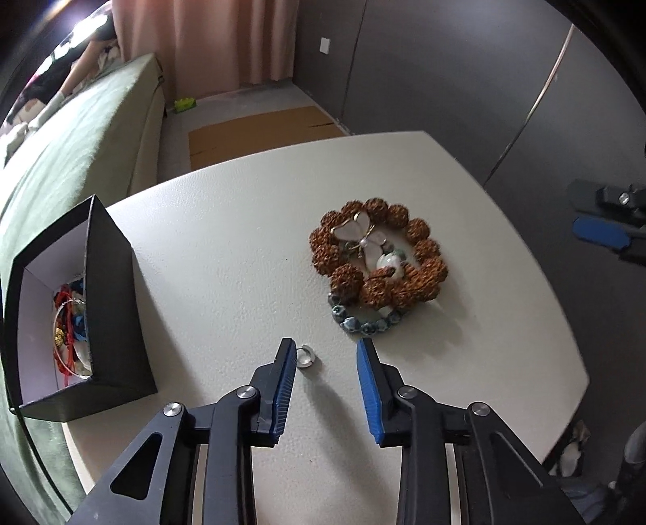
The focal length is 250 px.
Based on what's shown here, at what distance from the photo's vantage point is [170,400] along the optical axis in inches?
4.32

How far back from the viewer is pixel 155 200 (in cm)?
17.0

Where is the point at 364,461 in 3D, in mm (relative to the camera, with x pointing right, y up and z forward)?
(22, -99, 109)

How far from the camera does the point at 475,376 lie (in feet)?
0.446

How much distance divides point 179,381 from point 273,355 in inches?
2.29

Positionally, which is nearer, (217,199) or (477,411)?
(477,411)

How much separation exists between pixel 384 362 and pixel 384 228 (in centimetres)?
9.4

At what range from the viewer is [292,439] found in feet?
0.365

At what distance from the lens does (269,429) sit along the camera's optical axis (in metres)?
0.065

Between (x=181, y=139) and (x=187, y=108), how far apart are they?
38.7cm

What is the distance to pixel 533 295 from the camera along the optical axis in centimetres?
16.8

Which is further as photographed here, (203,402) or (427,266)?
(427,266)

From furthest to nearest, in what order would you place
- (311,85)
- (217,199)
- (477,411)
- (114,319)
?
1. (311,85)
2. (217,199)
3. (114,319)
4. (477,411)

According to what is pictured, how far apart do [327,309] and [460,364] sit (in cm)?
9.6

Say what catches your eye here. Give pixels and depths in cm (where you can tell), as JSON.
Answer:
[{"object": "black box", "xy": [113, 307], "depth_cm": 9.7}, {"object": "green cover", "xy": [81, 133]}, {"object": "white butterfly brooch", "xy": [361, 238], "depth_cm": 15.5}, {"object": "blue-green bead bracelet", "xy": [363, 325]}, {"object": "white table", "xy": [226, 242], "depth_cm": 15.9}, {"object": "small silver ring", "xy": [306, 356]}]

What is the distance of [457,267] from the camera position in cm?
17.2

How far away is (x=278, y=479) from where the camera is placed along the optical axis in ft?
0.325

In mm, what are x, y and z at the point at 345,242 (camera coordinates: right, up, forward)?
(13, 24, 154)
